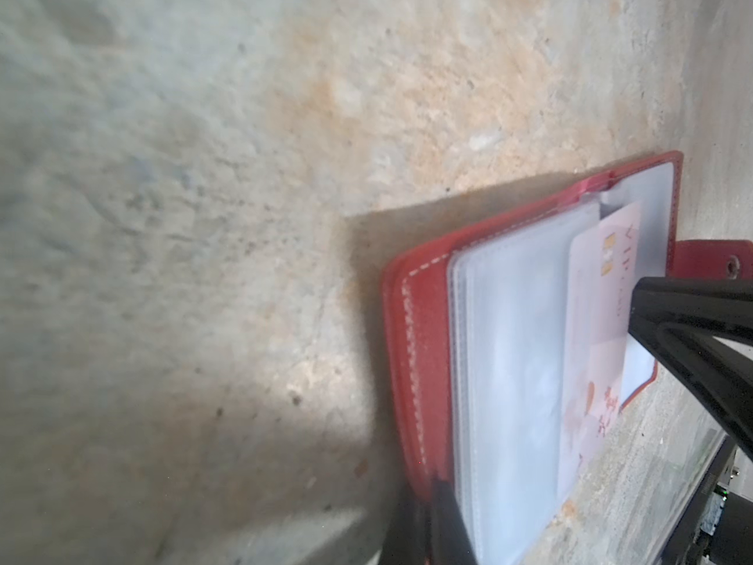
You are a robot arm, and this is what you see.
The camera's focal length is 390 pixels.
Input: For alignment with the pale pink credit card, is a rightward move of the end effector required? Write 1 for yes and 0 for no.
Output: 1
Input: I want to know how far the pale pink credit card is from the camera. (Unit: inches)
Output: about 5 in
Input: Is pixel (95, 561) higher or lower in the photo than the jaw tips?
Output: lower
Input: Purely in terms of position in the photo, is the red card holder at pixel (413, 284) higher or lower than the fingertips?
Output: higher
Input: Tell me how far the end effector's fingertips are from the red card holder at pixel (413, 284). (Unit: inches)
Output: about 2 in
